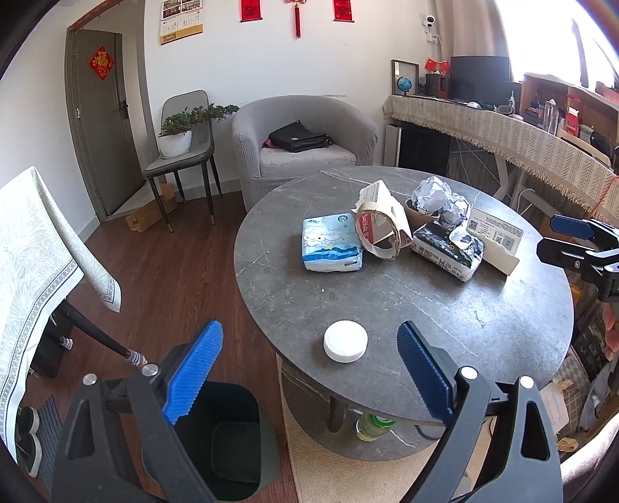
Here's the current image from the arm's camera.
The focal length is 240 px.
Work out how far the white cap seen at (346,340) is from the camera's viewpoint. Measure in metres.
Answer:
around 0.156 m
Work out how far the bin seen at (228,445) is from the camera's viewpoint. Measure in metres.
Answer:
around 0.457 m
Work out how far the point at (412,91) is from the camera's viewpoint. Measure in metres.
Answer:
around 1.351 m
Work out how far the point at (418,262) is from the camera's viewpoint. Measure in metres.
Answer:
around 0.229 m
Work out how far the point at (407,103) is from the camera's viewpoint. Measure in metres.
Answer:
around 1.235 m
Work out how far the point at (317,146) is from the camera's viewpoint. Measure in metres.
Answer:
around 1.215 m
